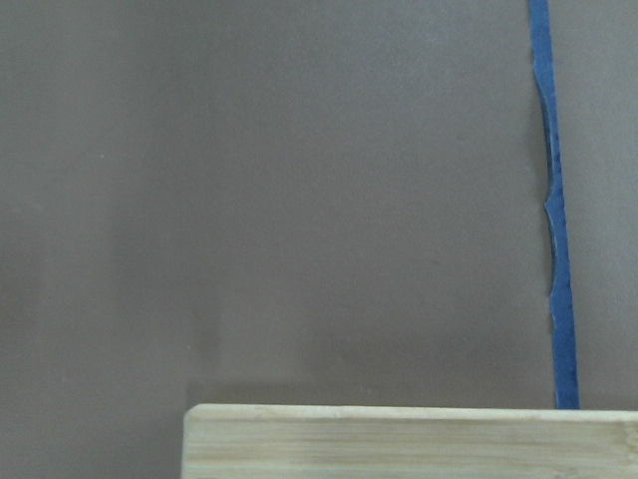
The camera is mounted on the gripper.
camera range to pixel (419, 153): 22.7 cm
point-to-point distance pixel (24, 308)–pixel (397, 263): 18.2 cm
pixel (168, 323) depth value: 21.9 cm
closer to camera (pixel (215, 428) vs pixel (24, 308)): pixel (215, 428)
